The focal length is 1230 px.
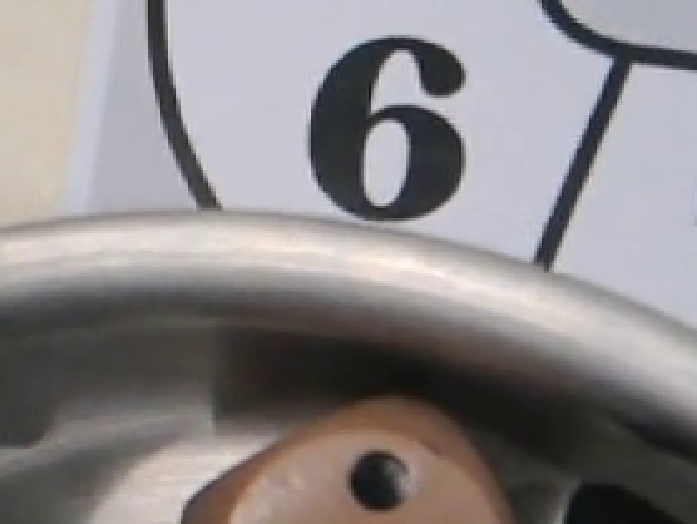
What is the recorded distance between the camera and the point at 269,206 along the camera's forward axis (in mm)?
154

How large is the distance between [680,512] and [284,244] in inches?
1.84

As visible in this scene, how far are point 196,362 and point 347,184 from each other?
0.038m

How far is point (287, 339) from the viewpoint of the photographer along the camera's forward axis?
0.391 ft

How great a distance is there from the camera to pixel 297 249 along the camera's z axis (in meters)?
0.111

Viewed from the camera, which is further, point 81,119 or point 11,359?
point 81,119

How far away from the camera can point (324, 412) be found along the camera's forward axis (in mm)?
133

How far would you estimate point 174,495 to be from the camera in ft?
0.470

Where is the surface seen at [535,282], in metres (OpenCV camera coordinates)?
(0.016, 0.002, 0.109)

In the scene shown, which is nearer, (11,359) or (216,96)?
(11,359)

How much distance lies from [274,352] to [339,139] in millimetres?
41

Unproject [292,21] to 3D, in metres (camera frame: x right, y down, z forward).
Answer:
(-0.007, -0.031, 0.158)

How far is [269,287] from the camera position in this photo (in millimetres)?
111

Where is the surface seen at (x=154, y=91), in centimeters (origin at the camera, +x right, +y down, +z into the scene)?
(-2.5, -2.2, 15.6)

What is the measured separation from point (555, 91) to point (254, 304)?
61 mm

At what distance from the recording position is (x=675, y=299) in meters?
0.152

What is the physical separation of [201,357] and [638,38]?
7.0 cm

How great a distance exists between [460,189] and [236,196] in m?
0.027

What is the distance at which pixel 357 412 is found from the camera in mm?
124

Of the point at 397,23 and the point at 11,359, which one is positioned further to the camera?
the point at 397,23

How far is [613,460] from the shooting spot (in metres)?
0.120
